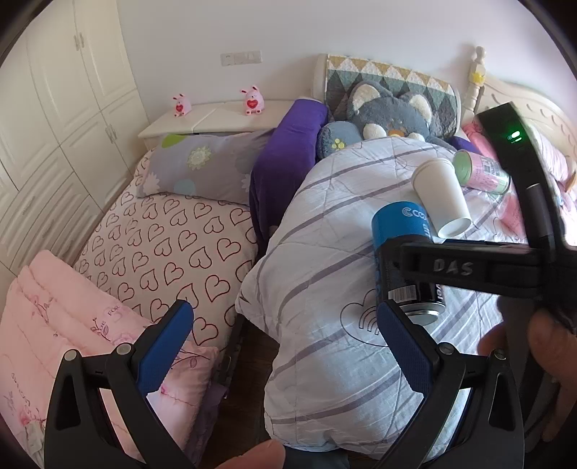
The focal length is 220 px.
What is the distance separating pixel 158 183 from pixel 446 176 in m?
1.11

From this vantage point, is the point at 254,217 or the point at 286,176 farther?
the point at 254,217

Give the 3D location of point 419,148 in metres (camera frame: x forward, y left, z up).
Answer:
(0.374, -0.285, 0.187)

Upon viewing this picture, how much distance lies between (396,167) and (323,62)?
0.84 m

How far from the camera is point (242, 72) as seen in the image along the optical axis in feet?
3.40

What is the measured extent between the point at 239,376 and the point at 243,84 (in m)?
1.51

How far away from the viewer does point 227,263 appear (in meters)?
0.73

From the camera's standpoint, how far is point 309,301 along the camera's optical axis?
0.21m

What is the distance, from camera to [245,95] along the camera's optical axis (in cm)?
98.6

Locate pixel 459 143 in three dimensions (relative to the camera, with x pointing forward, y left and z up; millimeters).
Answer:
(692, -787, 419)

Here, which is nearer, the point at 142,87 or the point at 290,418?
the point at 290,418

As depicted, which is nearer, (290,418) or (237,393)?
(290,418)

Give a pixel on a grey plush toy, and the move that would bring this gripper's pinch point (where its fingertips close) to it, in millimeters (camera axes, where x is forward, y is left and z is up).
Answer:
(393,112), offset (588, -444, 543)

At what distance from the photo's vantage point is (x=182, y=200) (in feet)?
3.07

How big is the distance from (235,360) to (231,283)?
317mm

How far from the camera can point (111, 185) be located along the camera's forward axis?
128.3 centimetres

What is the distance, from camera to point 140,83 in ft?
3.77

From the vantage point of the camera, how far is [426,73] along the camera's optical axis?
726mm

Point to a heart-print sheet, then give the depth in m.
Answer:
[173,253], 0.775 m
